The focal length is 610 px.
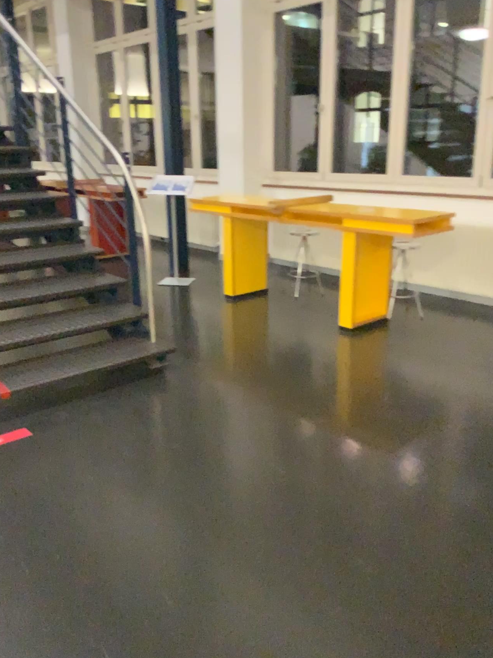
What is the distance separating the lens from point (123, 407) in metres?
3.39

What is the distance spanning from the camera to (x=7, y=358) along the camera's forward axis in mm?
3535

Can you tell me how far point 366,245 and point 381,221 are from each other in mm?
349

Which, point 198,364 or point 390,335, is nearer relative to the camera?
point 198,364

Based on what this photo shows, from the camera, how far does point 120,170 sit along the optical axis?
12.7 ft

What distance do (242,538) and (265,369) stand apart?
1.68m

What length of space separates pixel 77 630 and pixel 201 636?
0.38m

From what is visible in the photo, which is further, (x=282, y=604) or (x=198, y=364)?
(x=198, y=364)

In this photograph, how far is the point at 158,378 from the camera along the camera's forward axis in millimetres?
3776

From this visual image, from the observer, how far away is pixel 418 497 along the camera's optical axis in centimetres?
249

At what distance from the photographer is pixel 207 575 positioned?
2.07 metres

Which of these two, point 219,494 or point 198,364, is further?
point 198,364

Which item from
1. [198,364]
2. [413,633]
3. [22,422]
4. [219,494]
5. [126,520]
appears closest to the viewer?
[413,633]

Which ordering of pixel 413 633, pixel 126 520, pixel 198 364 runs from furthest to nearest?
1. pixel 198 364
2. pixel 126 520
3. pixel 413 633

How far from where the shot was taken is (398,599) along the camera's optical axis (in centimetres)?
195

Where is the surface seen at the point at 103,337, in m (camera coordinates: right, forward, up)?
(-0.94, 4.00, -0.06)

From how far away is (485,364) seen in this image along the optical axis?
3.86m

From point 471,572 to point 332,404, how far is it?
138cm

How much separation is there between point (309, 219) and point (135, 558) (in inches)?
124

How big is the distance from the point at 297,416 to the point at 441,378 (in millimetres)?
1021

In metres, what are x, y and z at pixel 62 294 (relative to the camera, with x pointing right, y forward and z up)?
(-1.22, 4.05, 0.23)

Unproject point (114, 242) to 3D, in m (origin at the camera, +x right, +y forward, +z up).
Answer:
(-0.95, 4.40, 0.62)

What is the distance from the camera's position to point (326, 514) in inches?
94.0
